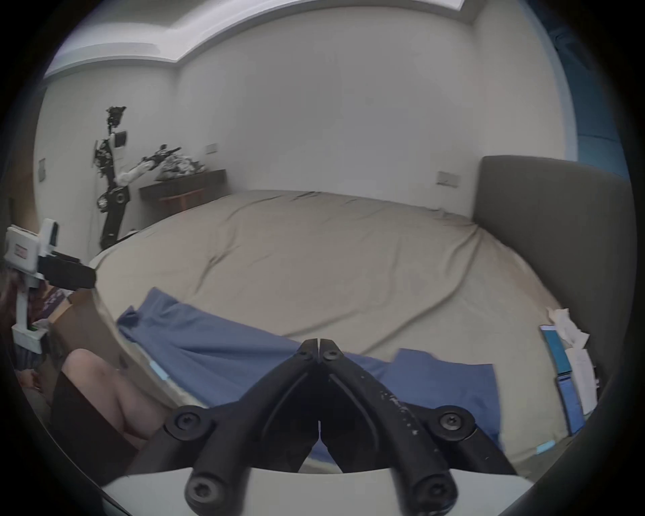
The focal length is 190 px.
Measure how much further back the spot at pixel (263, 247) is relative to the spot at pixel (404, 281). Use centimeters. 15.5 centimetres
Estimate the distance between the camera and the spot at pixel (369, 228). Use centimeters. 79.1 centimetres
Estimate how far from the lens the spot at pixel (299, 197) is. Use centimeters. 129.9 centimetres
